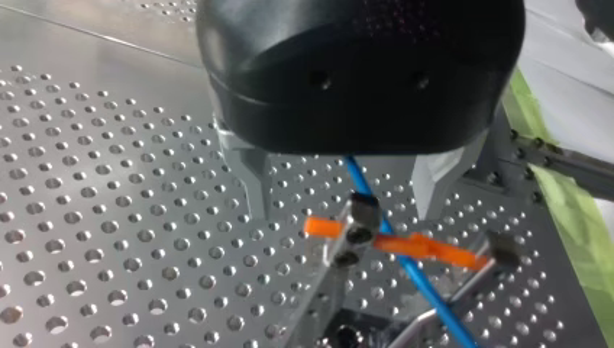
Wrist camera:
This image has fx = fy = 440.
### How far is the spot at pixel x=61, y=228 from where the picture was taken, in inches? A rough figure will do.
9 in

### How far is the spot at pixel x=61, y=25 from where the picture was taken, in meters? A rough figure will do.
0.36 m

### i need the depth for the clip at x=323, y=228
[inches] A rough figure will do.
3 in

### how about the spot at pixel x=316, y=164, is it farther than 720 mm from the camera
no

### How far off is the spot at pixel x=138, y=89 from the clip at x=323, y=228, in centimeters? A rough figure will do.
30 cm

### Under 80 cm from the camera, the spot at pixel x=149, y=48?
yes

